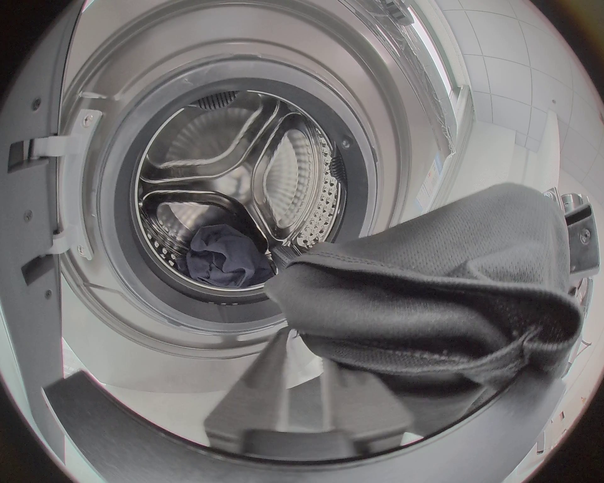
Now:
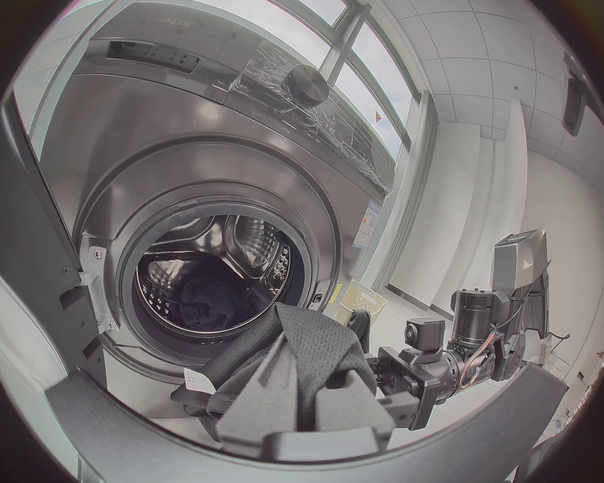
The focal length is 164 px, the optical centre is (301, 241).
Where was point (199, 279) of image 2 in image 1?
[216, 227]
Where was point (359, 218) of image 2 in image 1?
[426, 167]
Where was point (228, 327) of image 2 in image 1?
[245, 286]
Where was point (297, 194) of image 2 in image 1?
[377, 103]
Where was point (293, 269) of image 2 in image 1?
[345, 215]
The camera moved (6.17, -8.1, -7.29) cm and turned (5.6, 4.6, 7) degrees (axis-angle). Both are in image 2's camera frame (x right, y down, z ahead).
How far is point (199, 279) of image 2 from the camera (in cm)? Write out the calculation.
In image 1: (216, 227)
Lens distortion: too large to triangulate
Depth: about 41.0 cm
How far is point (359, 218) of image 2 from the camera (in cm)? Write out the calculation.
In image 1: (426, 167)
Lens distortion: too large to triangulate
Depth: about 32.7 cm
